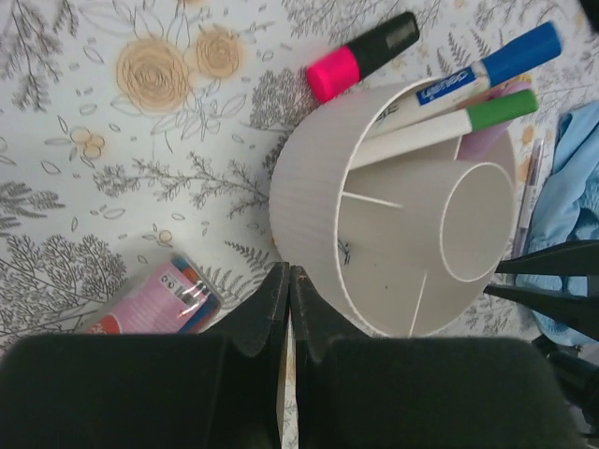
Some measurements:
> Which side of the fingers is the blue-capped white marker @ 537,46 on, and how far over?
right: 112 millimetres
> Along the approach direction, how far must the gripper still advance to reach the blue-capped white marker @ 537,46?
88 millimetres
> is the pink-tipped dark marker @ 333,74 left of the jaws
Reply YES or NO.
NO
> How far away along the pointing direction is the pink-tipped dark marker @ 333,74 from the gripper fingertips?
152 millimetres
